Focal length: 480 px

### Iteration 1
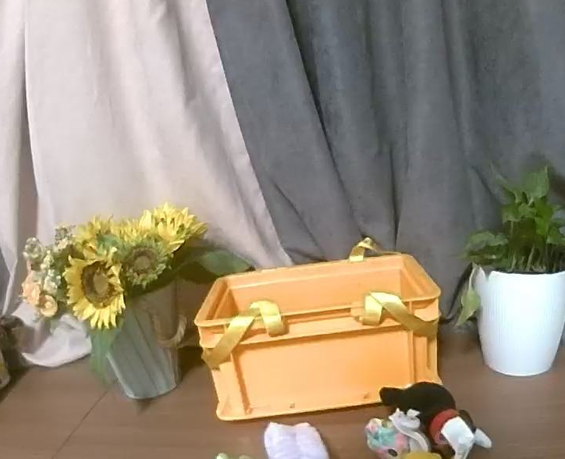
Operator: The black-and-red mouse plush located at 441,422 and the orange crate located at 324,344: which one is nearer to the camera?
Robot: The black-and-red mouse plush.

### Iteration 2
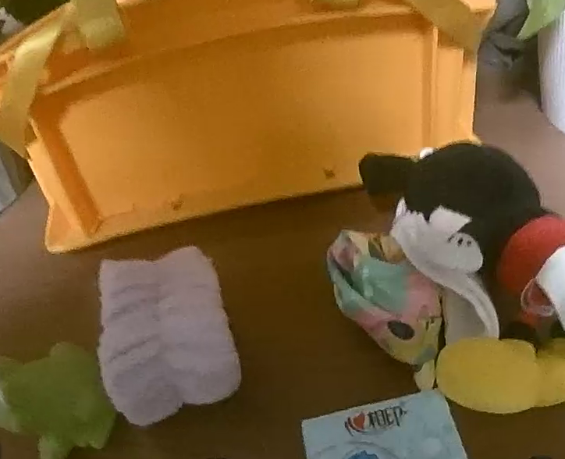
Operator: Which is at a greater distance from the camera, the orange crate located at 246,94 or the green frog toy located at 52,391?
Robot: The orange crate.

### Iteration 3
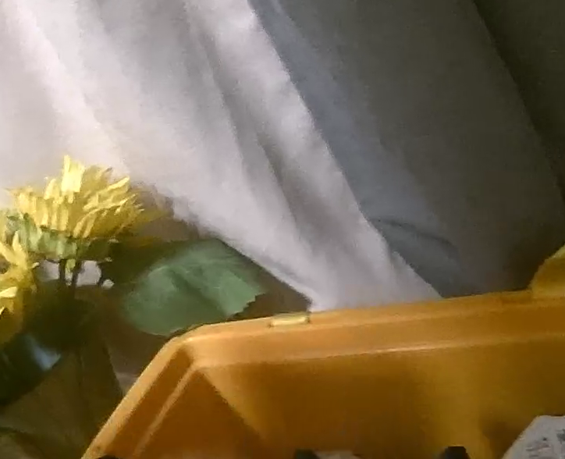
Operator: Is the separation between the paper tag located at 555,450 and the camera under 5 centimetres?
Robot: Nope.
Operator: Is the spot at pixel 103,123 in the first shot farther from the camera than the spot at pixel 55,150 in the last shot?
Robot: Yep.
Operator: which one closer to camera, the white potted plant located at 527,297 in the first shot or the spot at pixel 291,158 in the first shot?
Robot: The white potted plant located at 527,297 in the first shot.
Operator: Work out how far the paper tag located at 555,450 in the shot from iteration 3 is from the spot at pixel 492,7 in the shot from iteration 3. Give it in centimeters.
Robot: 17.7 centimetres.
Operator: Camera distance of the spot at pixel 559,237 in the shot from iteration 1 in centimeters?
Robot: 51.6 centimetres.
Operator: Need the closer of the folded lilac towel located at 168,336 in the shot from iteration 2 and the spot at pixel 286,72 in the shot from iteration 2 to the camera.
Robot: The folded lilac towel located at 168,336 in the shot from iteration 2.
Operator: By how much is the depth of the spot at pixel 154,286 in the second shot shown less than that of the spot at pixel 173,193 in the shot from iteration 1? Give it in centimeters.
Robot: 56.9 centimetres.
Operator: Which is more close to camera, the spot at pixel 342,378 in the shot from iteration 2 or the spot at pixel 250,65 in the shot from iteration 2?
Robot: The spot at pixel 342,378 in the shot from iteration 2.
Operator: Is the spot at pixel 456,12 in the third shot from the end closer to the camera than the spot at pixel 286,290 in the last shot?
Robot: Nope.
